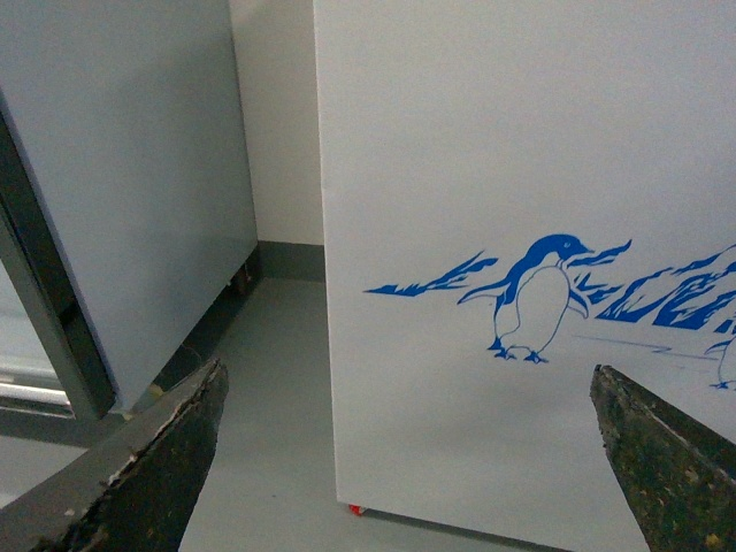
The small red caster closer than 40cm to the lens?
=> no
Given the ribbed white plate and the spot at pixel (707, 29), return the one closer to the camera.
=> There isn't a ribbed white plate in this view.
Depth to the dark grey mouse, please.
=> I don't see any dark grey mouse in this image.
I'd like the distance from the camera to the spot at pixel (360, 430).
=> 52.3cm
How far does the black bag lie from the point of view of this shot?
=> No black bag in view, so I can't say.
